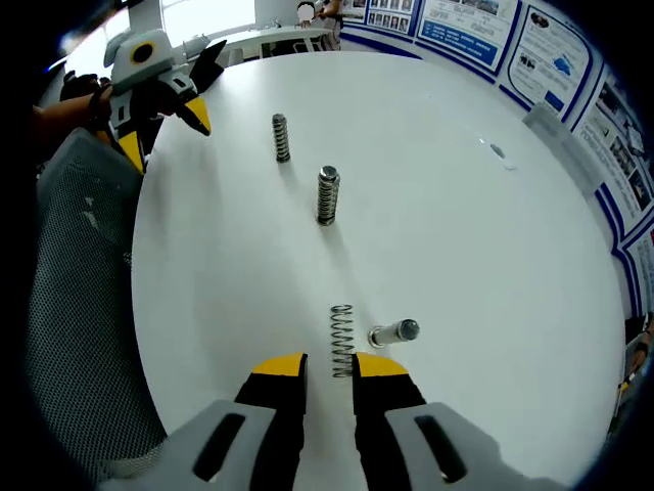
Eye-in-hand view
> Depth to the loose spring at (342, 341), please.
Approx. 14.5 centimeters
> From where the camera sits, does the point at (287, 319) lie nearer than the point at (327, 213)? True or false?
True
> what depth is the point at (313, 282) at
Approx. 16.3 centimeters
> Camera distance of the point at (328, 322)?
Approx. 15.1 centimeters
